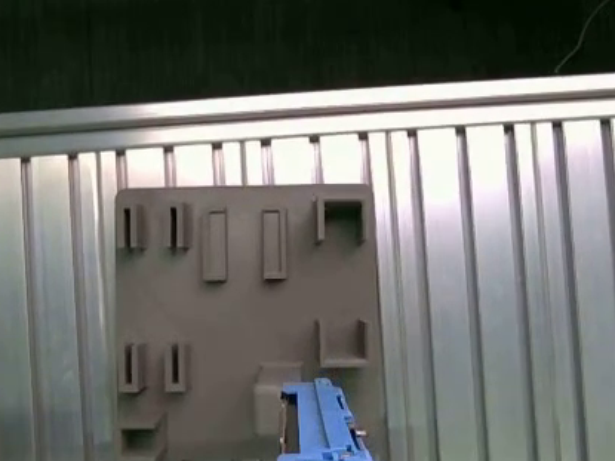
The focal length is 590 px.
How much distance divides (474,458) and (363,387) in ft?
0.362

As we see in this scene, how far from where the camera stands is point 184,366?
1.442 feet

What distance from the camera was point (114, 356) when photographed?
18.21 inches

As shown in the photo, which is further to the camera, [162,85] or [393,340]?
[162,85]

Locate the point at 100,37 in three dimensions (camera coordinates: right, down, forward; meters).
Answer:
(-0.461, -0.427, 1.306)

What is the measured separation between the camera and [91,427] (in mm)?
458

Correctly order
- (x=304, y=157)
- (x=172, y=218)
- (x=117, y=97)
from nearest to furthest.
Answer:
(x=172, y=218), (x=304, y=157), (x=117, y=97)

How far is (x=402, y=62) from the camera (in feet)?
4.327

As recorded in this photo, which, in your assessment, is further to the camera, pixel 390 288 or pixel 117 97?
pixel 117 97

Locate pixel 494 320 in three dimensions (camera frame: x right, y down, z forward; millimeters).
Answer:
(151, 74, 475)

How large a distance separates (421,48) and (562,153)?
0.903 meters

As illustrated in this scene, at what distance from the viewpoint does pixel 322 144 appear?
1.578 ft

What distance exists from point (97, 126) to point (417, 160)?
0.860 ft

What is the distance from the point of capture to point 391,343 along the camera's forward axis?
0.471m

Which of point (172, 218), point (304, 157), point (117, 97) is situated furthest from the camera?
point (117, 97)

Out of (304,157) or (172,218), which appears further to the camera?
(304,157)

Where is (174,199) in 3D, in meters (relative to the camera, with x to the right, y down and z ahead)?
(-0.106, -0.024, 0.463)

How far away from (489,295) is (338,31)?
0.980 meters

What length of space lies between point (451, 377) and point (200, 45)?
1.052 meters

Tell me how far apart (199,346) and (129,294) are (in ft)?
0.226

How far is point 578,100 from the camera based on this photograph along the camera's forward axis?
1.610 feet

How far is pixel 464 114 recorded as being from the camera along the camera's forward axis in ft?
1.595

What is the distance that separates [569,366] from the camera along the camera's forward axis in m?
0.475
